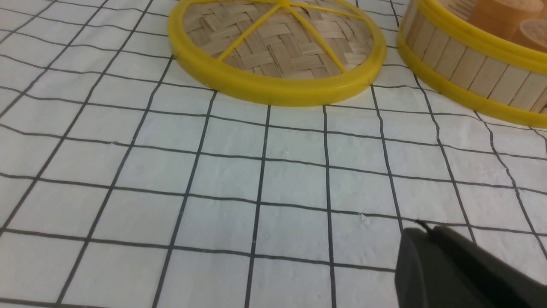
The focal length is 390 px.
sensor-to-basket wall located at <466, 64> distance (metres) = 0.35
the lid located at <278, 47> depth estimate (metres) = 0.35
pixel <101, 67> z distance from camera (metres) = 0.34
